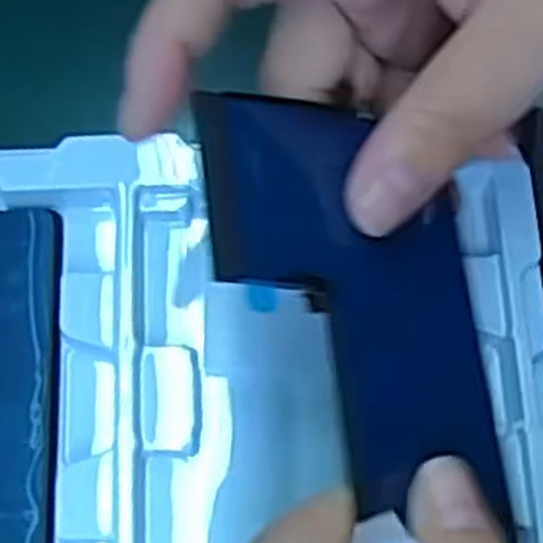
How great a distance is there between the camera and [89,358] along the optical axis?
0.866 feet

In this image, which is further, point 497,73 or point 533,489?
point 533,489

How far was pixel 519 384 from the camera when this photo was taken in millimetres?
262

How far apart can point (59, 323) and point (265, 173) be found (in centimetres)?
8.0

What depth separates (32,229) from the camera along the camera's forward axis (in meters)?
0.276

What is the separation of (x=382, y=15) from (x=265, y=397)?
10.1 centimetres

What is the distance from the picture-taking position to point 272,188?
0.222m

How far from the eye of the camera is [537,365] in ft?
0.866

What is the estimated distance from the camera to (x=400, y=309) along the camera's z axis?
0.227m

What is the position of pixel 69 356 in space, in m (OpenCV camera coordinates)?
(-0.054, 0.023, 0.264)

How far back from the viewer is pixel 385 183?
21.9 cm

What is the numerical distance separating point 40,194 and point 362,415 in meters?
0.117

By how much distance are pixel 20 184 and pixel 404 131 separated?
0.113m

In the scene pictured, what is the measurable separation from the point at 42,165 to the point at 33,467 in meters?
0.083

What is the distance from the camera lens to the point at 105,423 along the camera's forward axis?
25.9cm

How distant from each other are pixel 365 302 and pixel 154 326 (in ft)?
0.231

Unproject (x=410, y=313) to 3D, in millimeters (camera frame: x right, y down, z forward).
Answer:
(31, 10, 228)

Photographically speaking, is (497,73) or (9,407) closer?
(497,73)

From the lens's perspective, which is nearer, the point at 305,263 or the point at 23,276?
the point at 305,263

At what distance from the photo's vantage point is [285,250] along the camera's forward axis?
0.712 ft

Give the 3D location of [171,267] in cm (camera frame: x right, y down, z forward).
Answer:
(-2.7, -0.1, 27.4)
